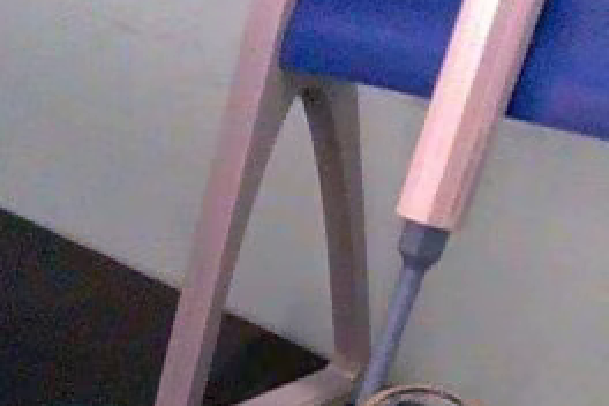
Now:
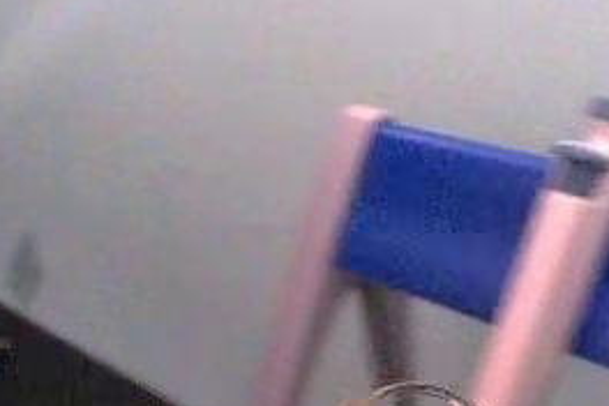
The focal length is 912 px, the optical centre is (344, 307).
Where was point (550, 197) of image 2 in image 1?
out of view
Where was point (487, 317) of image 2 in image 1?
[429, 90]
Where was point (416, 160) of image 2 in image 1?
out of view
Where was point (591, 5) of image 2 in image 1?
out of view
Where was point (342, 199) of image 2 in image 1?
out of view
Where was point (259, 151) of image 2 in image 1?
out of view
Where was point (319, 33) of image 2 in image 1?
out of view
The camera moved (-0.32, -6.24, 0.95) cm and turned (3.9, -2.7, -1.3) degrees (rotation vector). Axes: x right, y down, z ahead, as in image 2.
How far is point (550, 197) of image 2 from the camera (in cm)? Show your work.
In image 1: out of view, so can't triangulate
Depth by eye: about 30.4 cm
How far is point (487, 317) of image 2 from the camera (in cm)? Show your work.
In image 1: (429, 90)
Lens distortion: small
Corrected for the turn = (429, 90) rotated by (-3.9, 2.7, 1.3) degrees = (475, 156)
Shift in y = 156 - 317 = -161 px
Pixels from centre = 156 - 307 = -151 px
Depth = (focal length * move down - pixels from centre * move ahead) / shift = (912 * (-6.24) - (-151) * 0.95) / (-161) = (-5690.88 - (-143.45)) / (-161) = -5547.43 / (-161) = 34.5 cm
